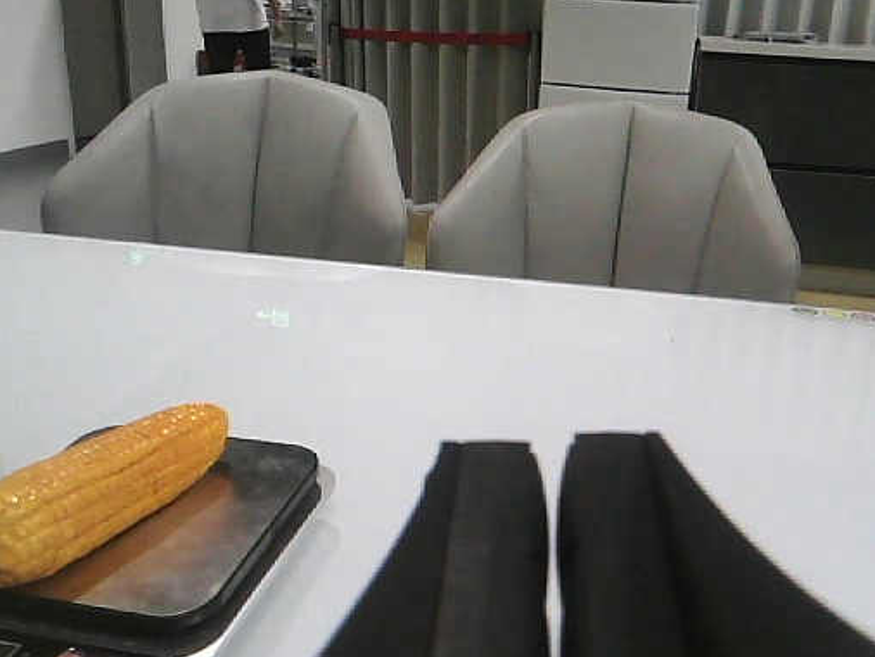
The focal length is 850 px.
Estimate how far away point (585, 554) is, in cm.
9.4
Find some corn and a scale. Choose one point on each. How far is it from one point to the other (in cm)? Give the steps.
Corn: at (59, 507), depth ≈ 35.5 cm
Scale: at (97, 631), depth ≈ 35.0 cm
Gap across the image ≈ 5.2 cm
Depth gap = 35.5 - 35.0 = 0.5 cm
Distance = √(gap across the image² + depth gap²) = √(5.2² + 0.5²) = 5.2 cm
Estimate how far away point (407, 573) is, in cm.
8.6
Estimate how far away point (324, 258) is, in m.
1.20
